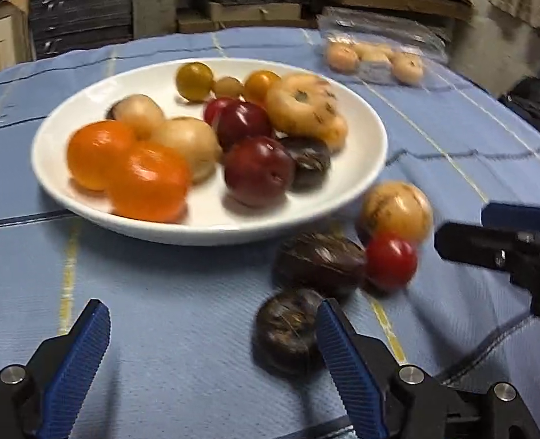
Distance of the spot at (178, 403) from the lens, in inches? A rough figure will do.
5 inches
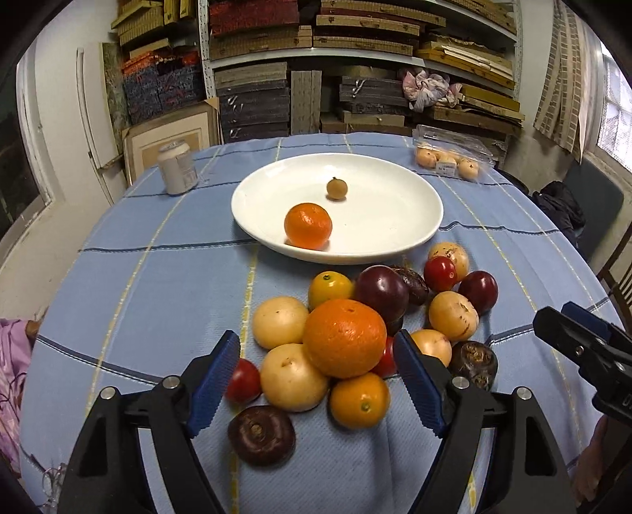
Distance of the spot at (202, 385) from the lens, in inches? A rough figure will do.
3 inches
